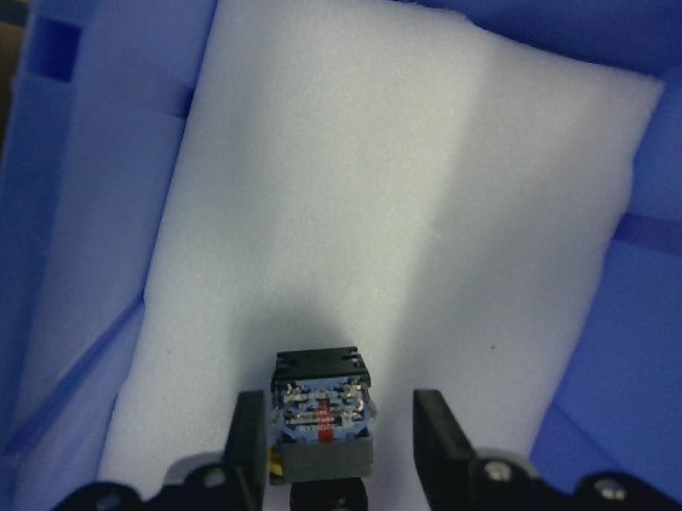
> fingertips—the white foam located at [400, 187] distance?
Something like 95 mm.
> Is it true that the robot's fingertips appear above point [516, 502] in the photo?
Yes.
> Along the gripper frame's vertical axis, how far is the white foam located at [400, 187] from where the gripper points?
Go 65 mm up.
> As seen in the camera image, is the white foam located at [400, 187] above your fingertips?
Yes.
